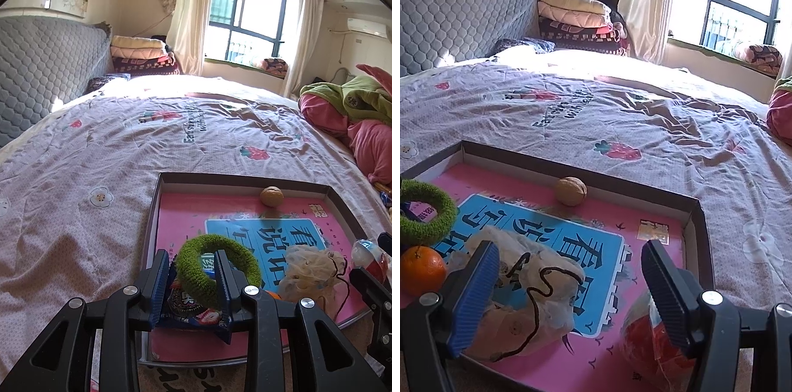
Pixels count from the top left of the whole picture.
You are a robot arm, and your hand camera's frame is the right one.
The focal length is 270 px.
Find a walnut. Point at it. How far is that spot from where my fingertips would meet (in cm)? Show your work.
Where the fingertips would meet: at (574, 249), depth ≈ 12.9 cm
Walnut: at (570, 191), depth ≈ 27.7 cm
Forward = object depth − fingertip depth = 27.7 − 12.9 = 14.8 cm
Right of the fingertips ≈ -0.3 cm
Down from the fingertips ≈ -1.9 cm
Distance = √(forward² + right² + down²) = √(14.8² + (-0.3)² + (-1.9)²) = 14.9 cm
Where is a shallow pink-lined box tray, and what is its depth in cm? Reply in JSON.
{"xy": [699, 227], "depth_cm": 24.0}
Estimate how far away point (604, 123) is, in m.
0.512
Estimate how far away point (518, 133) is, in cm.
43.5
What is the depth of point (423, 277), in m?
0.153
